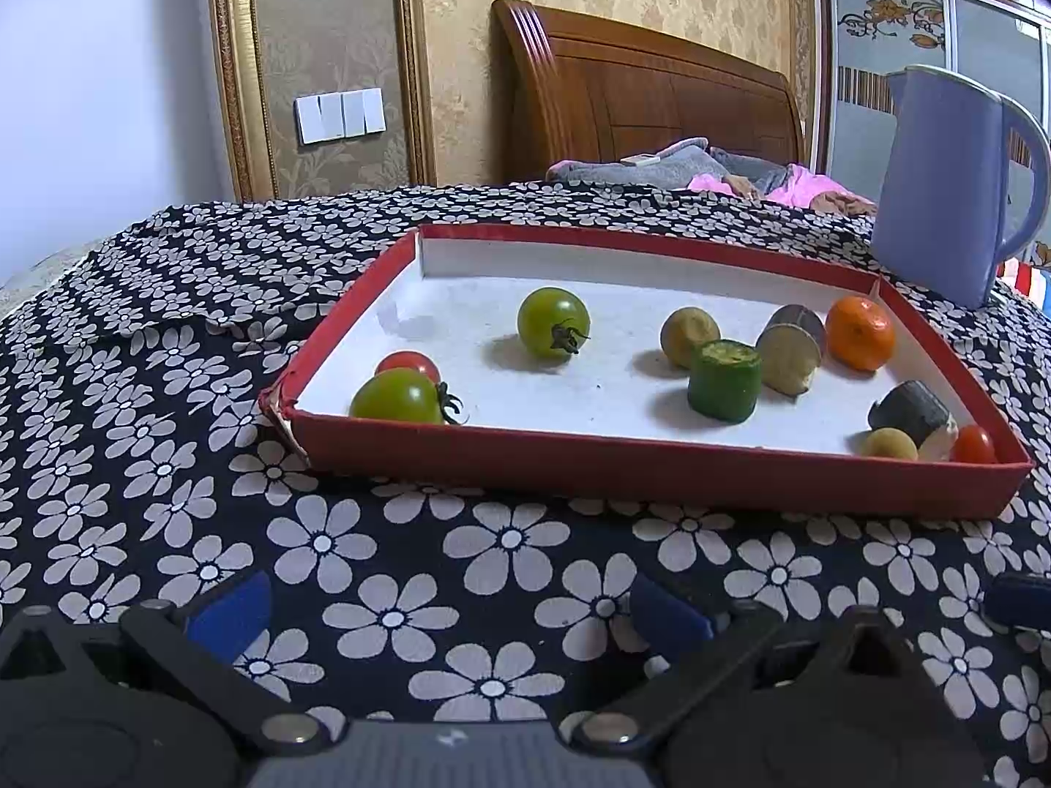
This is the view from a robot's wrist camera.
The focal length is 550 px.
**Depth to the orange @ <861, 334>, please. (Unit: cm) Number only.**
22.4

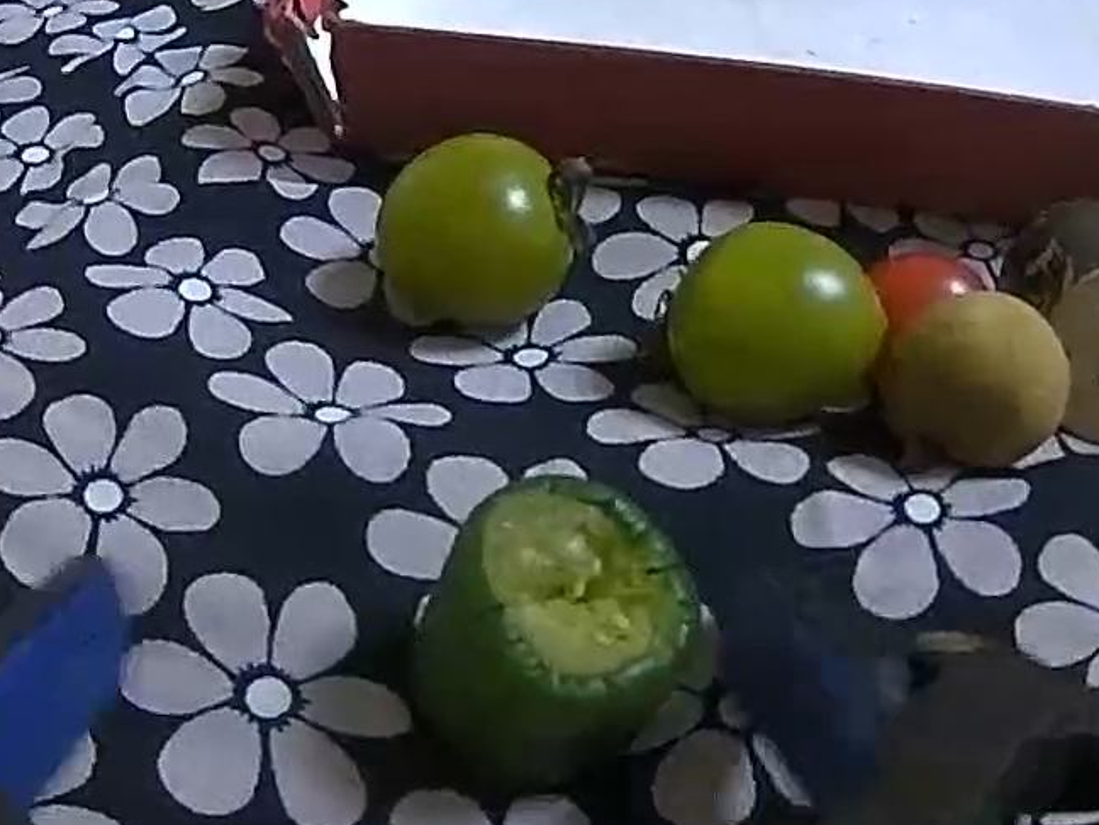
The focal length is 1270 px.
**Depth to the cut green fruit @ <557, 627>, please. (Unit: cm) Number only.**
13.5

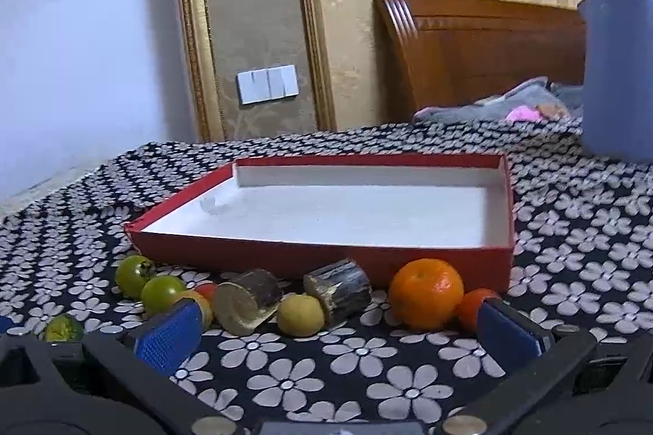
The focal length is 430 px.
**Depth to the jug @ <634, 109>, please. (Unit: cm) Number only.**
43.9

